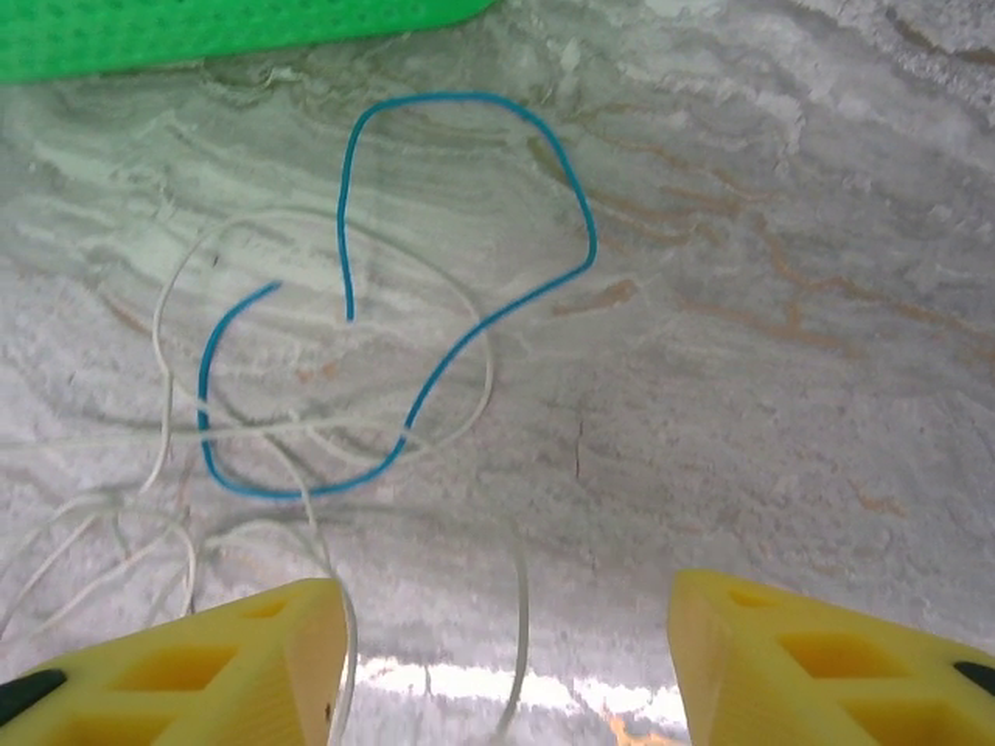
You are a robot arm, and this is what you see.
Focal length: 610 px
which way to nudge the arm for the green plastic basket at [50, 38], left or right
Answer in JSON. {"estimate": "left"}
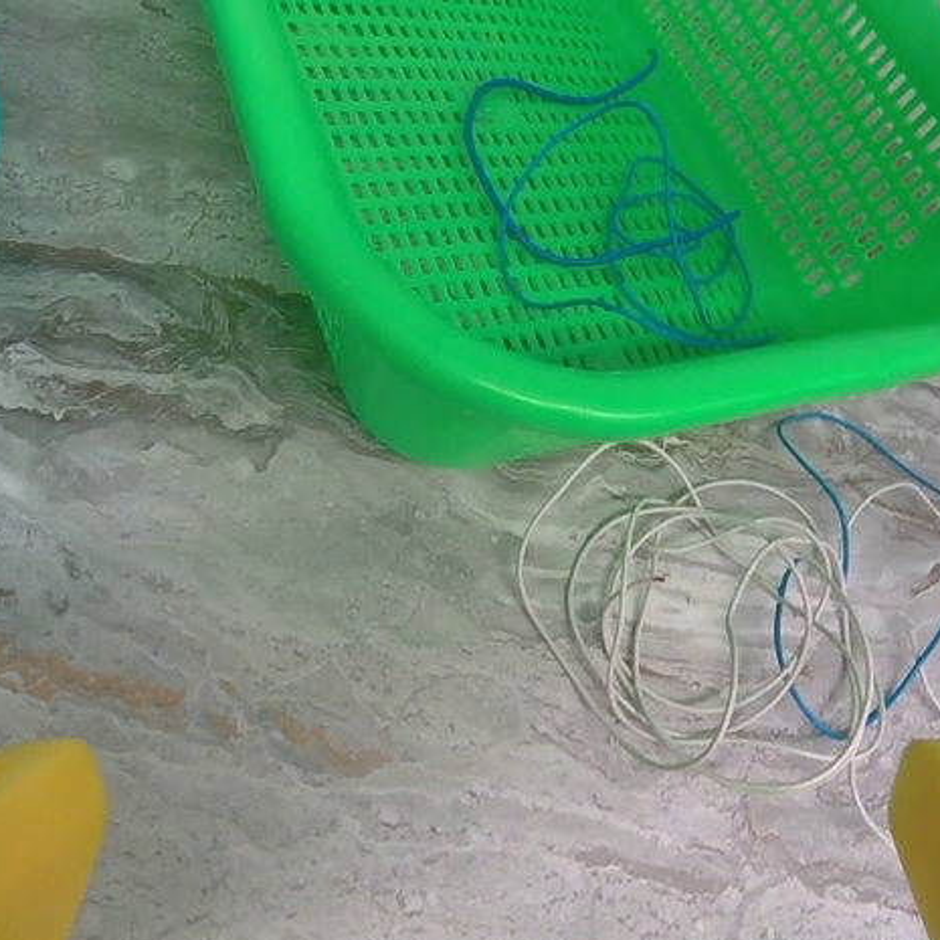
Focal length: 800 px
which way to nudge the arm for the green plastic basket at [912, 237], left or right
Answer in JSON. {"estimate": "right"}
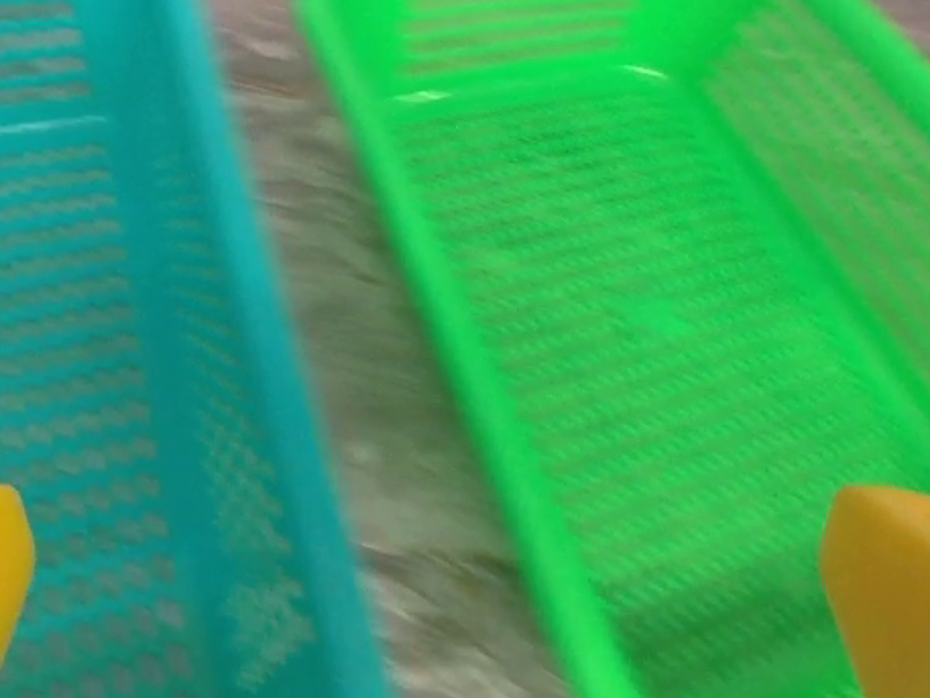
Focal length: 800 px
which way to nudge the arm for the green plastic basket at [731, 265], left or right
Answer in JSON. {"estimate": "right"}
